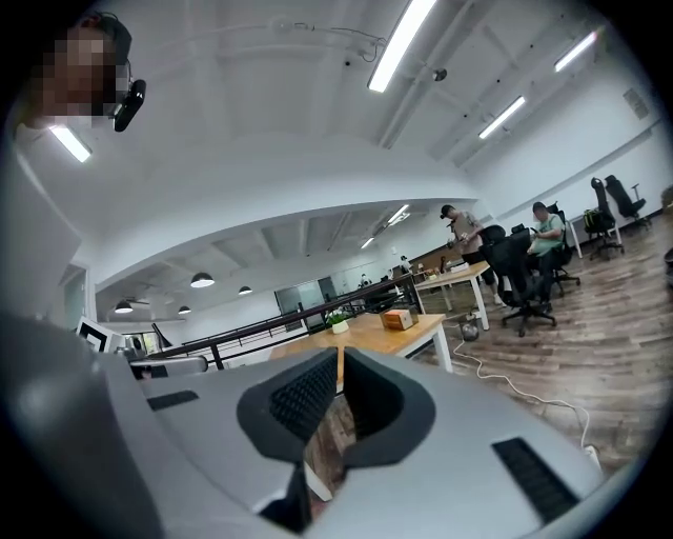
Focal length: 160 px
the surface at 279,145 or the tissue holder seen at 398,317 in front: tissue holder seen at 398,317
the surface at 451,212 camera depth (m): 2.26
distance from camera to the surface at 362,146 (m): 2.48
real distance the tissue holder seen at 398,317 to the surface at 231,251 (m): 5.80
the surface at 475,191/the surface at 395,203 farther from lens: surface at 475,191
